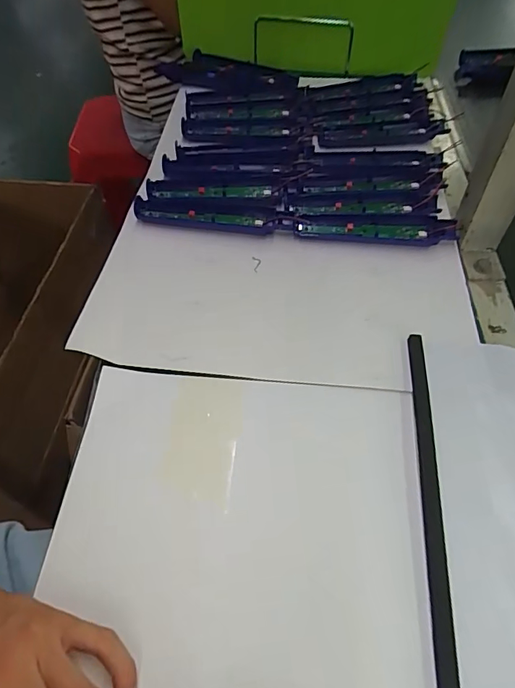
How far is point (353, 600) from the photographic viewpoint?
1.019 ft

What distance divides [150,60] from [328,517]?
0.98 meters

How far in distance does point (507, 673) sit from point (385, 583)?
0.08 m

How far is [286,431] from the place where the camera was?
1.234ft

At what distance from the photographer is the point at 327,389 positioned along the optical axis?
39.5 cm

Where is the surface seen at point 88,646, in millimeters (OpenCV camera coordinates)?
(-98, 175, 266)

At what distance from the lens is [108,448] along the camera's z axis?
364 millimetres

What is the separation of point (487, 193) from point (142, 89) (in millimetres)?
827

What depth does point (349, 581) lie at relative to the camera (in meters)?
0.32

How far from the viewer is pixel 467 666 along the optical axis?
0.29 metres

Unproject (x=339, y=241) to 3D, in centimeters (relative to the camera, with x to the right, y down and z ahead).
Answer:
(9.0, -11.3, 50.5)

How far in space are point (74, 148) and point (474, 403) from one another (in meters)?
1.13

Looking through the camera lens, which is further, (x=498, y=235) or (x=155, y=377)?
(x=498, y=235)

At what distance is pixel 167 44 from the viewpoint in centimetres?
94.1

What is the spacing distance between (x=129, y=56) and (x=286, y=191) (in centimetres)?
64.6

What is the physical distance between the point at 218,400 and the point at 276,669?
192mm

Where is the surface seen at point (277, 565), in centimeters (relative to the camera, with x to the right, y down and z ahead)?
(1.4, 15.7, 32.6)

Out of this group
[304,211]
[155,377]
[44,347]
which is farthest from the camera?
[44,347]

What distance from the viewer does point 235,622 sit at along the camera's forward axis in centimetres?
30.6

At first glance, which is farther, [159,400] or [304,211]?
[304,211]

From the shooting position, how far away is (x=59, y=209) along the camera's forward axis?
977mm

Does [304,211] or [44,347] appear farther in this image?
[44,347]

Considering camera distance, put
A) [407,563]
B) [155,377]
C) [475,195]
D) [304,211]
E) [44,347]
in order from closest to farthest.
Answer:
[407,563], [155,377], [475,195], [304,211], [44,347]
